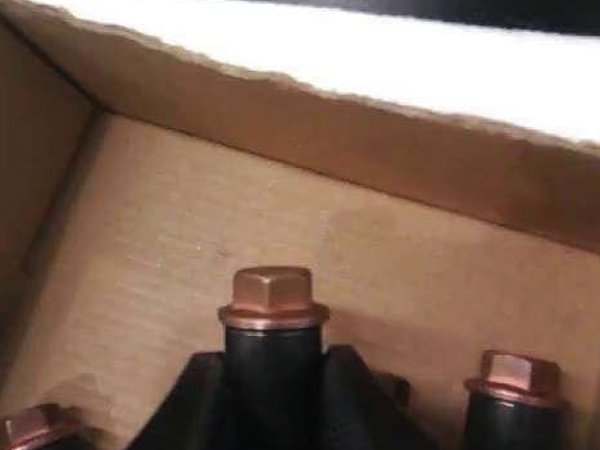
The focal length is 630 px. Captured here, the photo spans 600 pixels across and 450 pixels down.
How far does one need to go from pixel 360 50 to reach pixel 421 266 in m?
0.060

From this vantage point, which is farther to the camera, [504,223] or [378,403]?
[504,223]

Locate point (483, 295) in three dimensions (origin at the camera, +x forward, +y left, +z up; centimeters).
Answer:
(14.6, -4.2, -1.6)

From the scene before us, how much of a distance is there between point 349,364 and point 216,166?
7.2 cm

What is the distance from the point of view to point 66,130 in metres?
0.153

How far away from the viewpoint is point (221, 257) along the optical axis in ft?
0.498

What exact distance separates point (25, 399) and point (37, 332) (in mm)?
16

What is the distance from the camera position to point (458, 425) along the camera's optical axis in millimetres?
140

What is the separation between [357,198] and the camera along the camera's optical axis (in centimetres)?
15.3

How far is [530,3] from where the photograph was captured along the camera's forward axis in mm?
166

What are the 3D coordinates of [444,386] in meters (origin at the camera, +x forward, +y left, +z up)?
(0.142, -0.032, -0.036)

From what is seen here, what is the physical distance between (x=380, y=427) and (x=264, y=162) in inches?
3.26

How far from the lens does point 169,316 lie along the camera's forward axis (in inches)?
5.89

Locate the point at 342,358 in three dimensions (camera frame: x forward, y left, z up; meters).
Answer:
(0.105, -0.007, -0.022)

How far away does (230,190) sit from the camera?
6.11 inches

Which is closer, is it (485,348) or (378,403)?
(378,403)

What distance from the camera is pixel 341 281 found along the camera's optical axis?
5.84 inches

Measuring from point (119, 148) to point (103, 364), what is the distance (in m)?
0.054

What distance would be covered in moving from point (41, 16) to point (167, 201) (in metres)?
0.055

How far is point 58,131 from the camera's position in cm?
15.0
